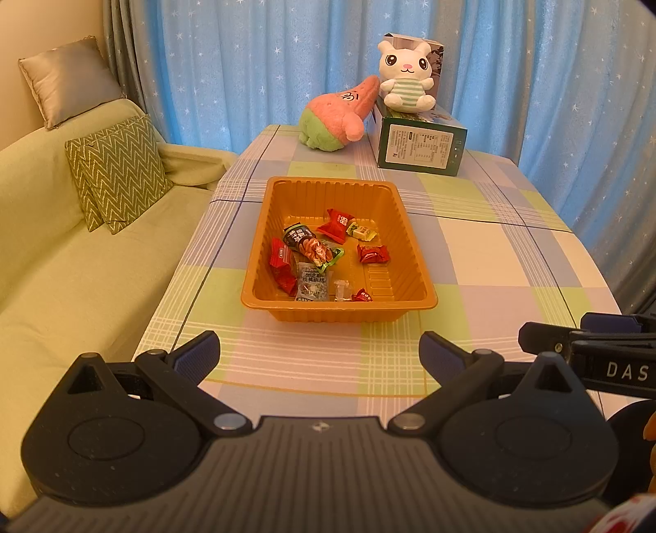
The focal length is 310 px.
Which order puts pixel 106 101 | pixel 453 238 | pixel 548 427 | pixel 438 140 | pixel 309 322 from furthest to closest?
pixel 106 101, pixel 438 140, pixel 453 238, pixel 309 322, pixel 548 427

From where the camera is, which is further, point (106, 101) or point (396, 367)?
point (106, 101)

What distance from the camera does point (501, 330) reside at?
1.206 feet

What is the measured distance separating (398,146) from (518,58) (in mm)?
549

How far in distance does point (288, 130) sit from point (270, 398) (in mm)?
755

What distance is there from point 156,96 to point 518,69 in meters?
1.471

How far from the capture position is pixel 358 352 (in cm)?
34.4

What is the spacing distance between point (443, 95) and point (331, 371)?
0.849 metres

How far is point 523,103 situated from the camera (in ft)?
2.269

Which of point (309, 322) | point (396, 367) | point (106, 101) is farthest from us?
point (106, 101)

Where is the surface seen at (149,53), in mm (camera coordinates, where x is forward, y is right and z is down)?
(989, -771, -928)

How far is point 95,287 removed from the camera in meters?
0.793

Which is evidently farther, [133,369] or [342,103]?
[342,103]

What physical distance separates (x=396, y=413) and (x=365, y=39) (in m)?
1.005

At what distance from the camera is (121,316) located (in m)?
0.745

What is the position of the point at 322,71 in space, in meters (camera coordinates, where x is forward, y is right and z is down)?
(0.909, 0.006, -0.643)

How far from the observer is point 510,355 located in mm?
337

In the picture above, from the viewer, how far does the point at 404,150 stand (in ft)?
2.124

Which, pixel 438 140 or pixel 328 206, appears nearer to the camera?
pixel 328 206

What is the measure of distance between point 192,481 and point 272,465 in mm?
15

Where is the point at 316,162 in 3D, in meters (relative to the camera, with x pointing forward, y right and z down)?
(0.683, -0.008, -0.223)

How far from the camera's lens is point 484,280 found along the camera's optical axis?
43.8 cm

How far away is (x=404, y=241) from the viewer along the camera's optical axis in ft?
1.347
